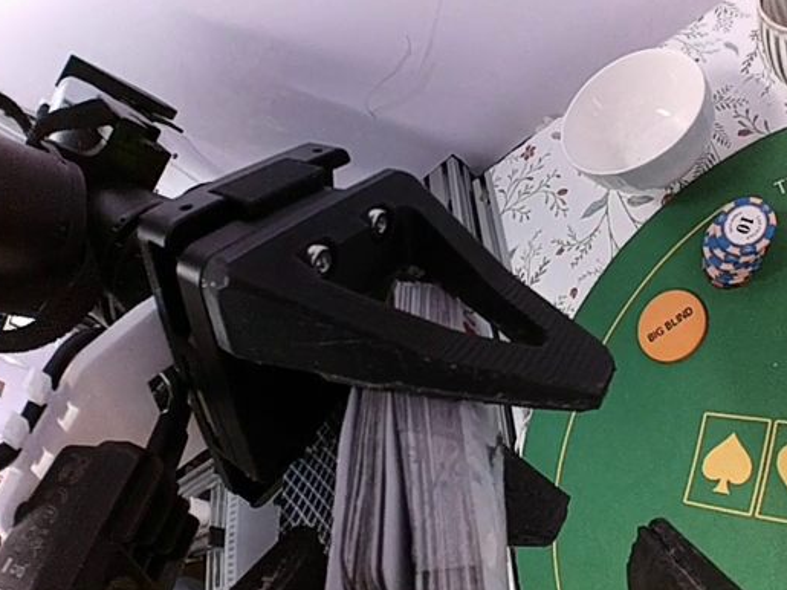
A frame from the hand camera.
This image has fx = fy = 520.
Question: Splitting the photo down the middle, which half would be wrong to throw away if the white ceramic bowl near (638, 127) is needed, right or left?
Answer: right

Question: Reading the camera's view from left to right, is the gripper reached after the orange disc?
Answer: no

Question: Which side edge of the image, left or right, would the orange disc reach if pushed sideways along the longest route out?
Answer: left

